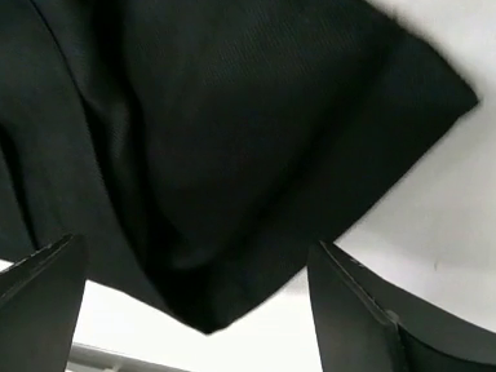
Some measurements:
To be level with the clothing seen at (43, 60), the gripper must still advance 58 mm.
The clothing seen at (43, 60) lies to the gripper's left.
